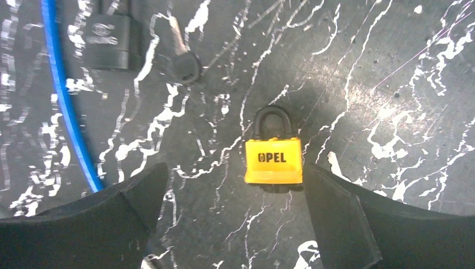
Only counting the approach direction, the key is forward of the fingertip plane by 2.6 in.
To center on the key, the arm must translate left.
Compared with the fingertips, the yellow padlock sits off to the side by 1.1 in right.
